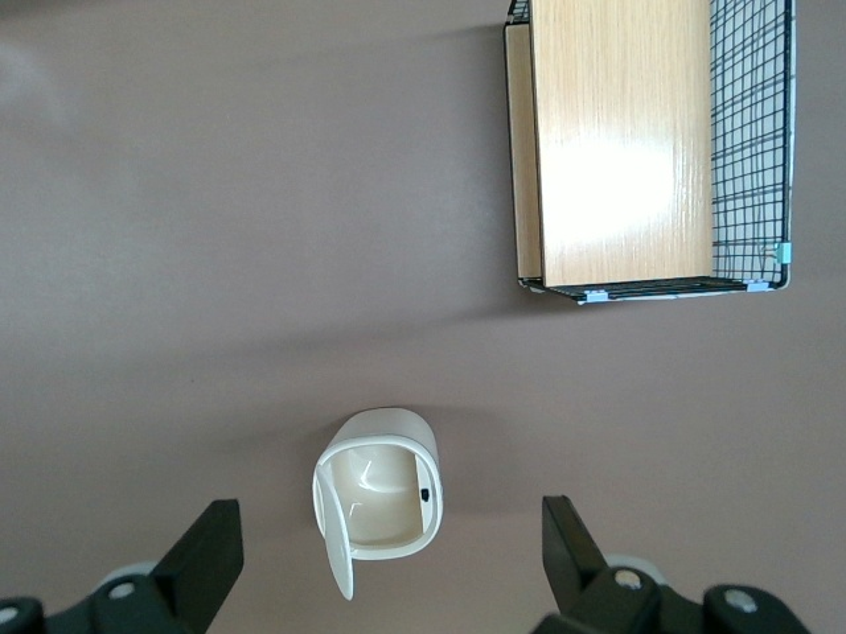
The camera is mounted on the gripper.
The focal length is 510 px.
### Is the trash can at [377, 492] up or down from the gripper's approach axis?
down

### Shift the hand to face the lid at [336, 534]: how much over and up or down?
left by 8.3 centimetres, down by 20.4 centimetres

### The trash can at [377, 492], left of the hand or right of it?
left

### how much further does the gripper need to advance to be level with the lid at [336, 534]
around 32.3 centimetres

